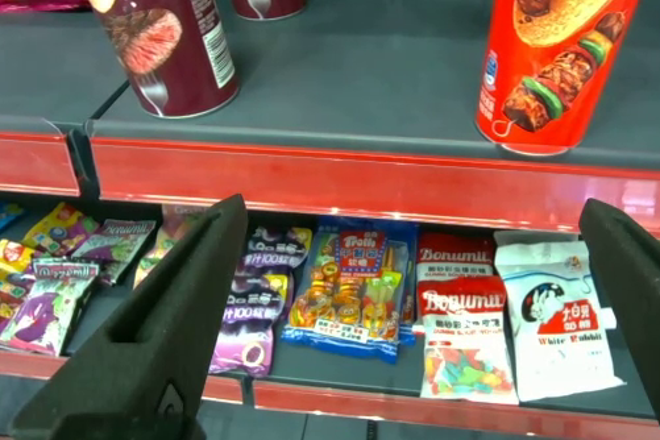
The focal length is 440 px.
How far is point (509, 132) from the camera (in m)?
0.24
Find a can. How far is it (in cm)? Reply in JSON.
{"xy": [559, 25], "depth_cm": 19.4}
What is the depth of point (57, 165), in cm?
27.9
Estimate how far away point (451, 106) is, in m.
0.28
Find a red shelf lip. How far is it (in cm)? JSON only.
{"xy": [286, 397], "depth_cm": 57.6}
